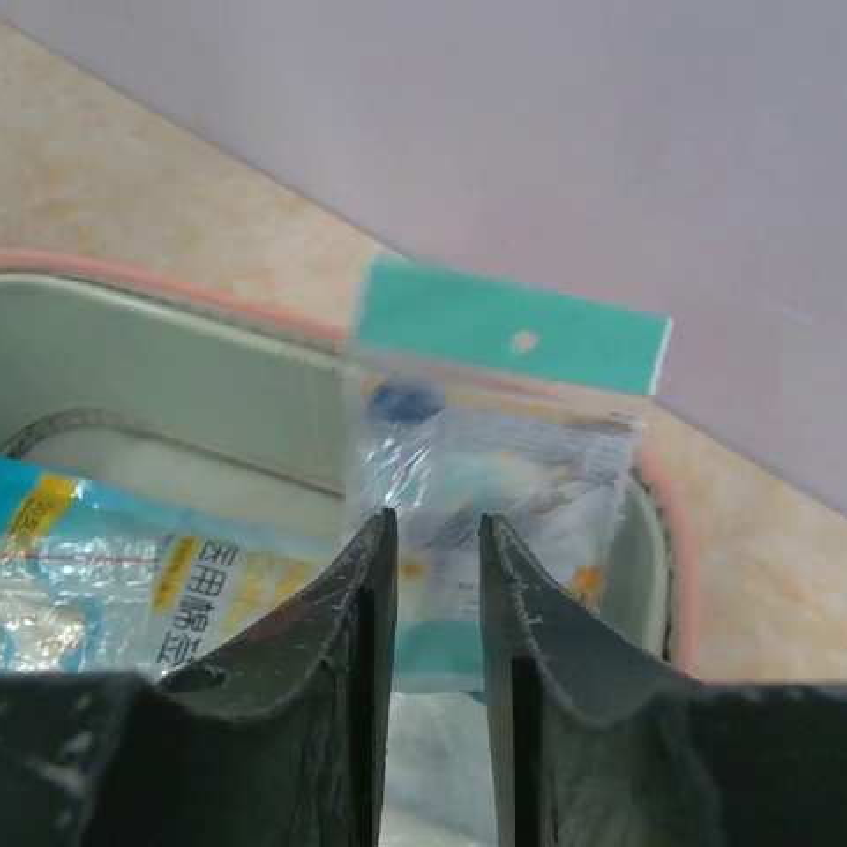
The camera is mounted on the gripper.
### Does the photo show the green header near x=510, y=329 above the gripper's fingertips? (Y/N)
Y

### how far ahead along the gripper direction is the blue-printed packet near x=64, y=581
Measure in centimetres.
2.9

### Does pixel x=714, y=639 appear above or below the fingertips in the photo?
below

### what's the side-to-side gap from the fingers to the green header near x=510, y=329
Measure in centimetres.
right by 1.4

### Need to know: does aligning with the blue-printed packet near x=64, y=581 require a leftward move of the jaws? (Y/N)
Y

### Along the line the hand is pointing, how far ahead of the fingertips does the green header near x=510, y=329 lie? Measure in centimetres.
2.7

